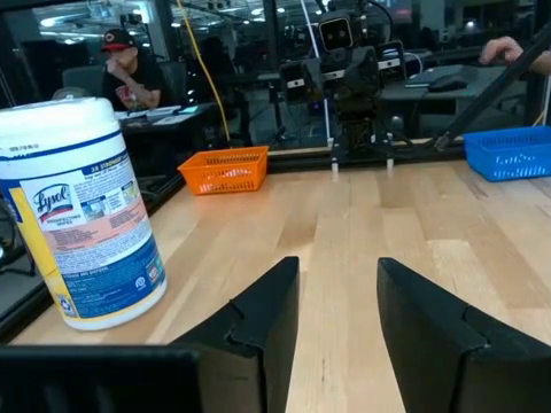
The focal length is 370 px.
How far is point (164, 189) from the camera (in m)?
0.695
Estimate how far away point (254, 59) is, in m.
2.884
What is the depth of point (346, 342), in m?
0.313
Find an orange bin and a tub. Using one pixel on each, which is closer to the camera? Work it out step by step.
Orange bin: pixel (224, 172), depth ≈ 67.8 cm
Tub: pixel (72, 207), depth ≈ 31.7 cm
Depths: 31.7 < 67.8
Closer: tub
